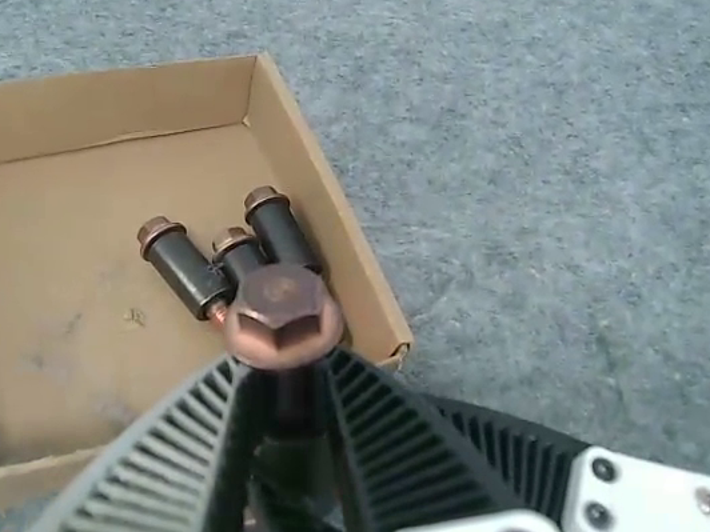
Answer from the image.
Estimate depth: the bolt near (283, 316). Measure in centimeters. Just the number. 10.4
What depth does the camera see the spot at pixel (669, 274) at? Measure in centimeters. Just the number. 24.9
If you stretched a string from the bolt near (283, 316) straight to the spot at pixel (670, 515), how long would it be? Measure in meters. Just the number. 0.106
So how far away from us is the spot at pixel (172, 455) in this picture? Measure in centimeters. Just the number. 8.8
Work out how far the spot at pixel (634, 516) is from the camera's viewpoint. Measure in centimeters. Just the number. 14.1
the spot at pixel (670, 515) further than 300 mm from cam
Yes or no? No.
